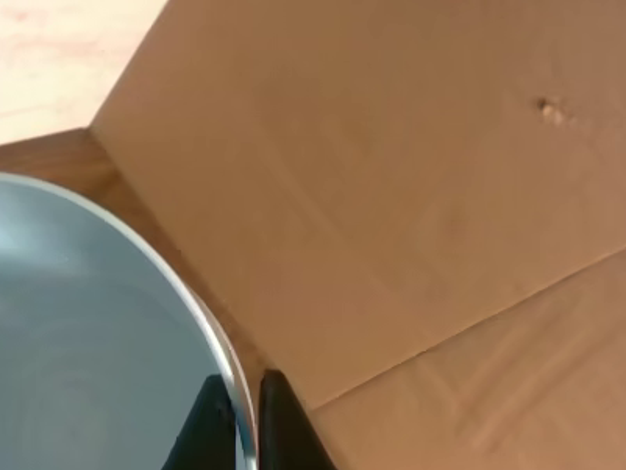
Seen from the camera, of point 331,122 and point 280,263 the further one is point 280,263.
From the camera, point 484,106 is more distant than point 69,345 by 0.237 m.
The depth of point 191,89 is 0.472 m.
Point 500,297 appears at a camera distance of 0.425 m.
